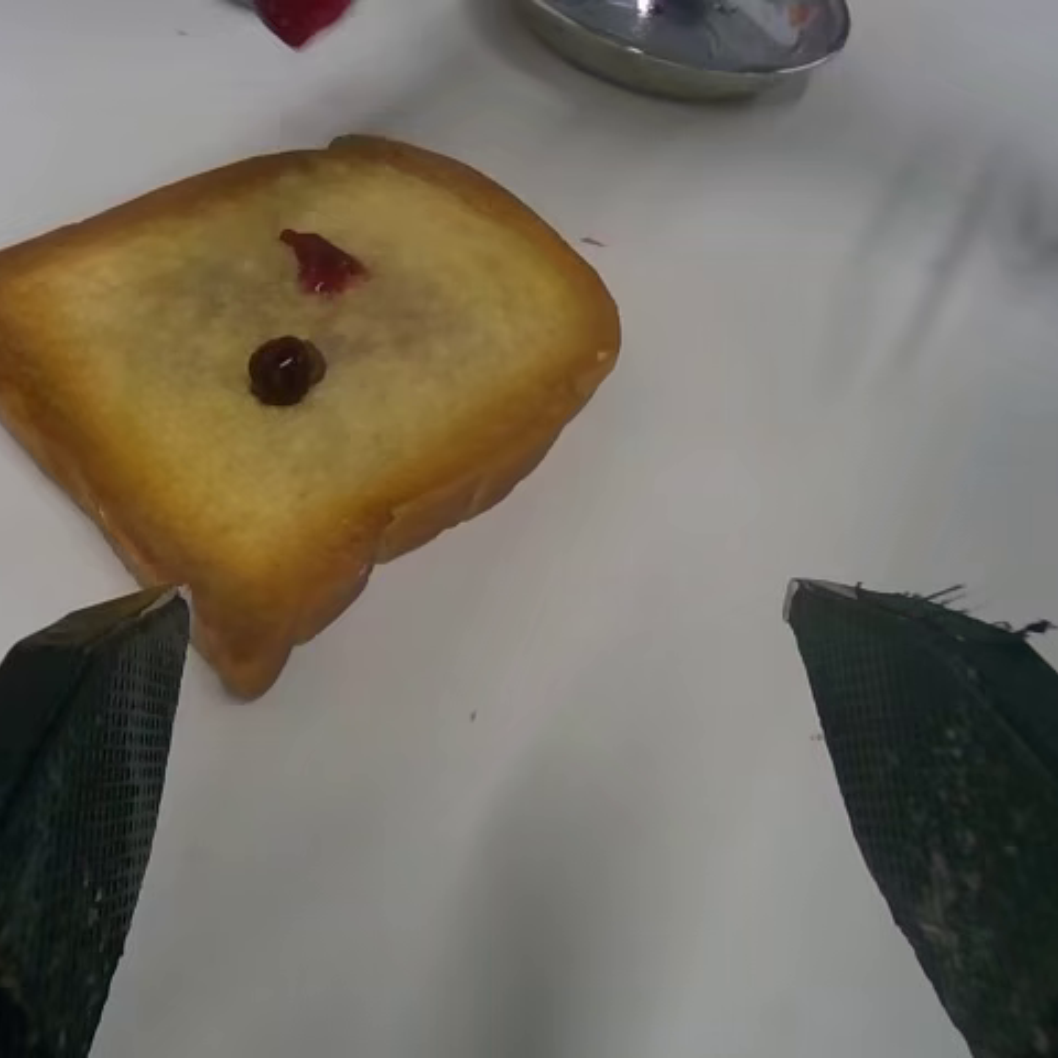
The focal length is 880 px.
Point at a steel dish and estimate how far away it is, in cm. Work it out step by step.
Location: (686, 34)
Edges: (554, 50), (840, 50)
Size in the image = 840 - 554 = 286 px
True size ~ 10.2 cm
Depth = focal length * true size / size in the image = 880 * 10.2 / 286 = 31.4 cm
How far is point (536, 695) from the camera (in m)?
0.172
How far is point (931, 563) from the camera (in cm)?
20.8
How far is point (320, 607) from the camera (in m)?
0.162
